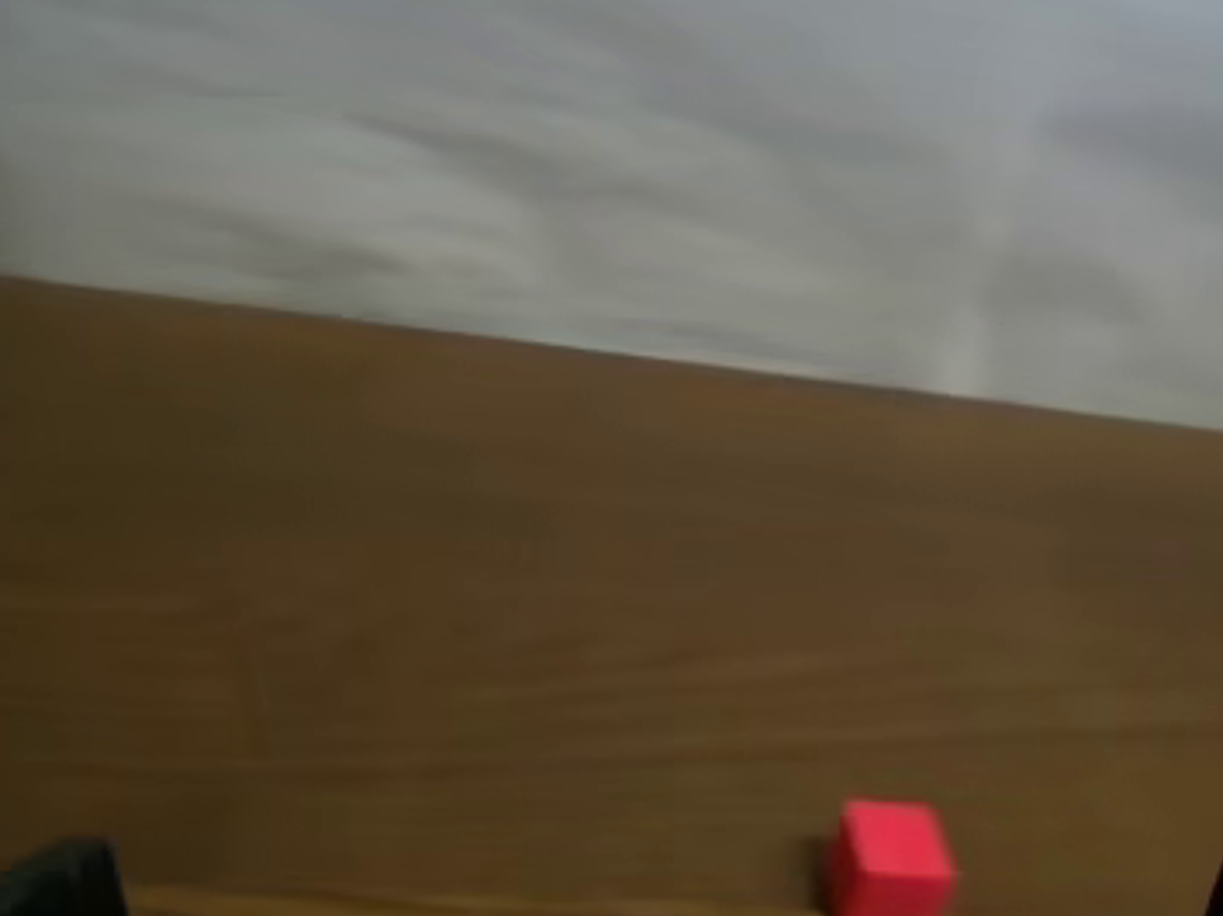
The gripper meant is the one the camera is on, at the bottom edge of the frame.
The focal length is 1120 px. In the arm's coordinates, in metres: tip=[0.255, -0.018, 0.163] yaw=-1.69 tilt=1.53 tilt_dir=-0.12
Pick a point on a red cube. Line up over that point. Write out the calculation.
Red cube: pixel (893, 876)
Where the gripper would land: below the picture
Offset right in the picture ≈ 0.087 m
Offset up in the picture ≈ 0.151 m
Picture right, in the arm's axes = (cos(yaw), sin(yaw)) = (cos(-1.69), sin(-1.69)) = (-0.119, -0.993)
Picture up, in the arm's axes = (-sin(yaw), cos(yaw)) = (0.993, -0.119)
Move = offset right × picture right + offset up × picture up = 0.087 × (-0.119, -0.993) + 0.151 × (0.993, -0.119) = (0.140, -0.104) m
Goal = tip + move = (0.255, -0.018) + (0.140, -0.104) = (0.395, -0.122) m
Length of the move = √(0.140² + (-0.104)²) = 0.174 m
Lined up before moving (within 0.02 m)? 0.174 ≥ 0.02, so no
